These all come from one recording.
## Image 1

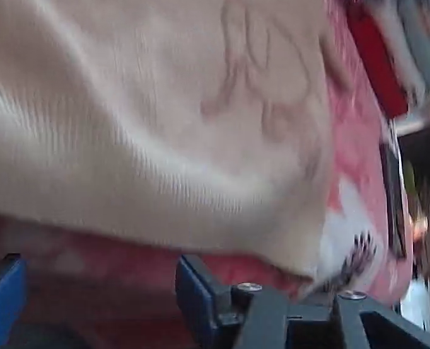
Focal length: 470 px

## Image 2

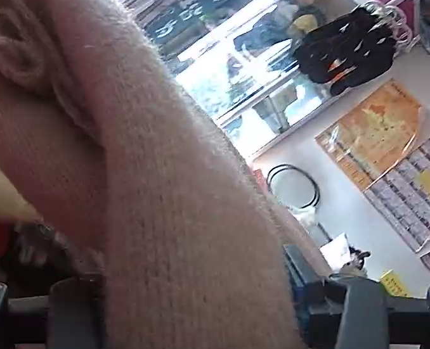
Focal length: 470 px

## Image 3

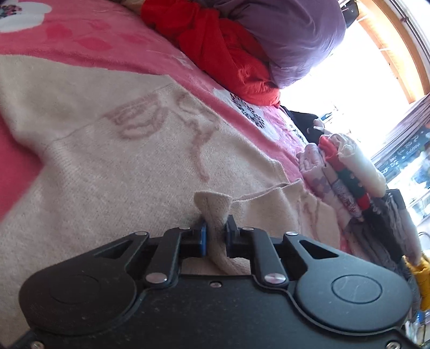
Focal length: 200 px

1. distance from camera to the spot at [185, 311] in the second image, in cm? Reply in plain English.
The depth is 8.1 centimeters.
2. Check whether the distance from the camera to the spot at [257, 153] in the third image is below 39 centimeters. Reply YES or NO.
YES
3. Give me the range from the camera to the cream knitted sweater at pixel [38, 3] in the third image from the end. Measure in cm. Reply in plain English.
17.1 centimeters.
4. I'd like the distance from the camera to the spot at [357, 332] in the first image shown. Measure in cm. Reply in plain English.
The spot at [357, 332] in the first image shown sits about 8.4 centimeters away.
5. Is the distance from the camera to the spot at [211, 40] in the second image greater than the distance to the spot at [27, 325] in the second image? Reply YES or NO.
YES
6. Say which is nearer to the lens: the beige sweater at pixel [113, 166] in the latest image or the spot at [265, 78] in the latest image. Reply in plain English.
Pretty sure it's the beige sweater at pixel [113, 166] in the latest image.
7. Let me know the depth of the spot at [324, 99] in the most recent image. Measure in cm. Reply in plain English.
Estimated at 276.5 centimeters.
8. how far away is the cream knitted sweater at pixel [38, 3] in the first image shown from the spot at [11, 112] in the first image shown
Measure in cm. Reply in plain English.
5.6 centimeters
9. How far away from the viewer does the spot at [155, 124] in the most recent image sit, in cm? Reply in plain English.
Around 17.4 centimeters.
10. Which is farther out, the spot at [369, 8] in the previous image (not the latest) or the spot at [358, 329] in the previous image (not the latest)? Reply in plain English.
The spot at [369, 8] in the previous image (not the latest) is more distant.
